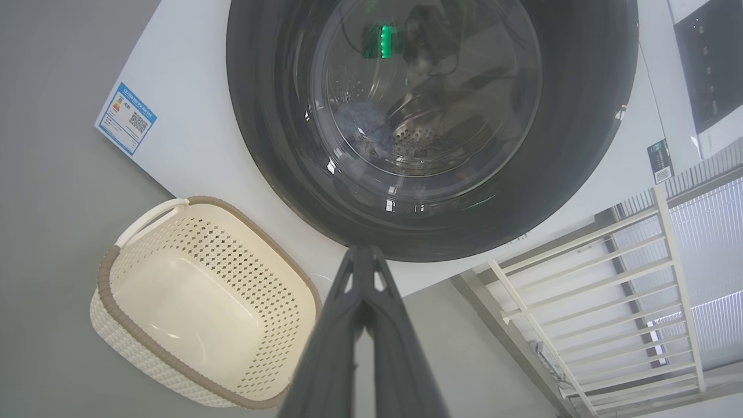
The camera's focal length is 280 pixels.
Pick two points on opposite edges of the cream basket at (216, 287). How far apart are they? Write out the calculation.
True size ~ 24.8 cm
Edges: (160, 382), (255, 224)
Size in the image = sqrt((255 - 160)**2 + (382 - 224)**2) = 184 px
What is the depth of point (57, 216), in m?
0.375
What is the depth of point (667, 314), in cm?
170.7
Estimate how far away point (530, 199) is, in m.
0.393
